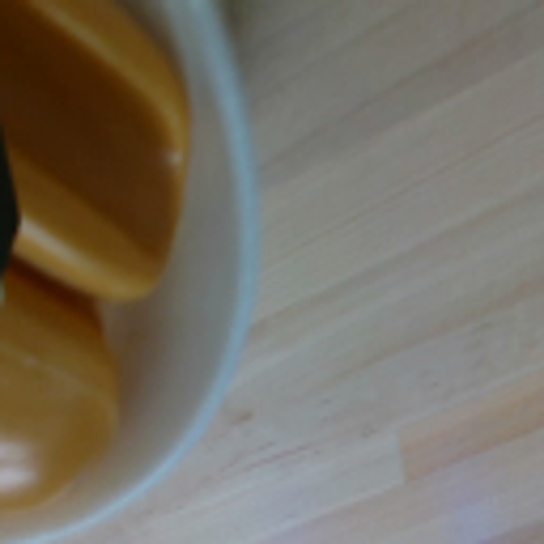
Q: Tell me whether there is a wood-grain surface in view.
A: Yes, a light wood-grain surface fills much of the picture.
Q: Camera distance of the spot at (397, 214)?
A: 6.0 inches
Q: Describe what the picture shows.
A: A blurry close-up shows smooth orange-brown objects in a pale, round-edged container on a light wooden surface, with a bit of something dark at the left edge.
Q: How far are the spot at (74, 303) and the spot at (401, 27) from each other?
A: 3.4 inches
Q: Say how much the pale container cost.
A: I can't tell what the container cost from the photo.
